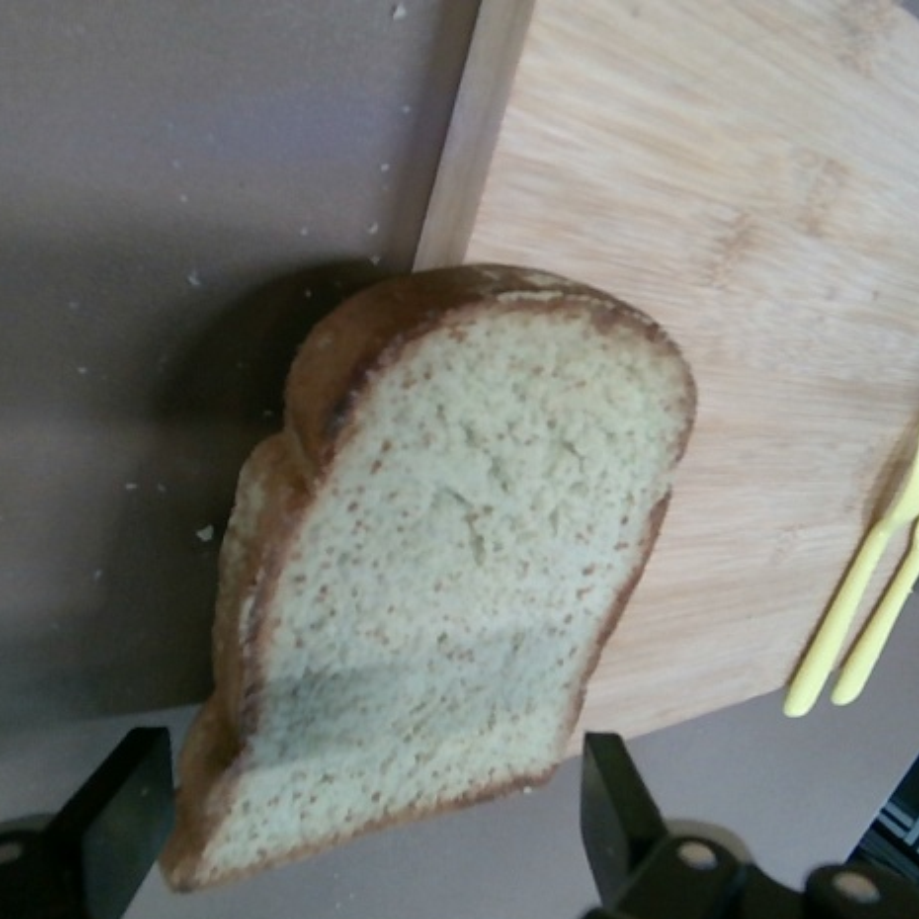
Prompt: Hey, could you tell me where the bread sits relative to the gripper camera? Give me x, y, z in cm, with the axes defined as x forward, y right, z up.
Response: (15.5, 0.2, -1.0)

